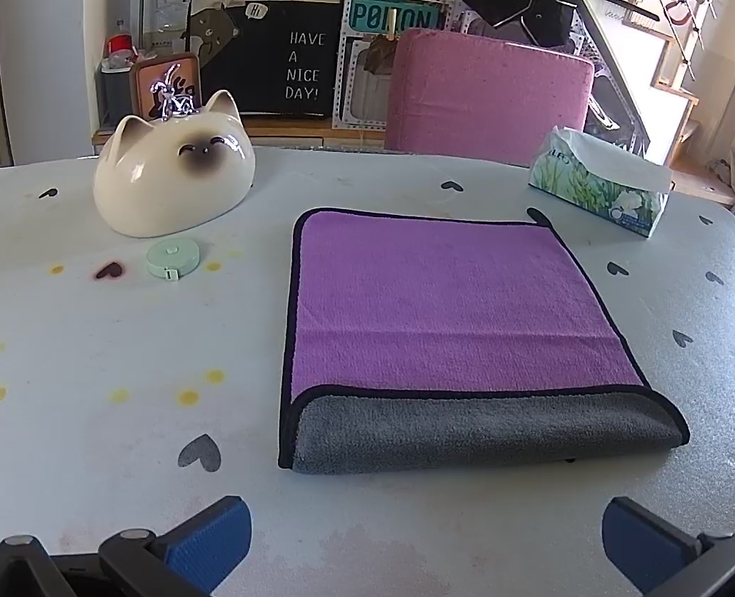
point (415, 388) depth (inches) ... 14
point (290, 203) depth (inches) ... 22
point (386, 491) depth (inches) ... 12
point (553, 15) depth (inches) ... 68
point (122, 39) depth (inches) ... 74
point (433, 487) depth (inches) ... 12
